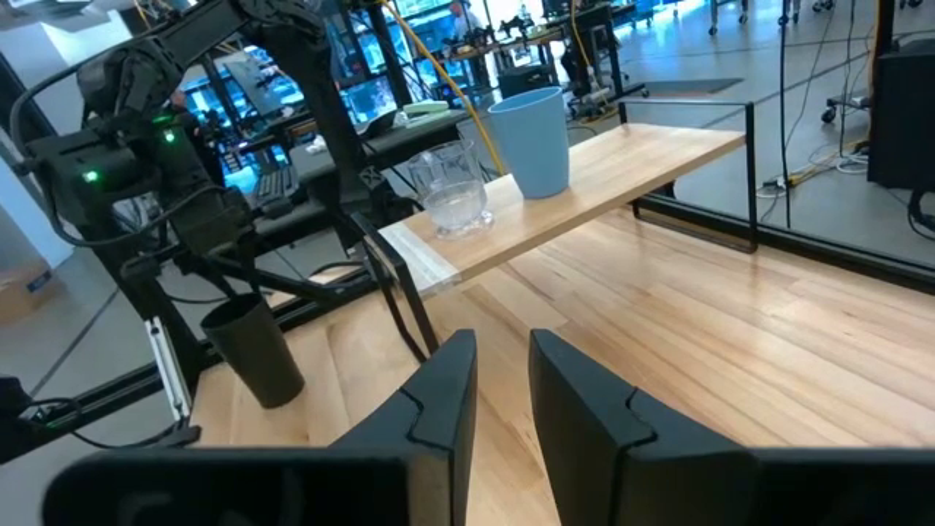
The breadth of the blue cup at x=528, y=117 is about 7.2 cm.
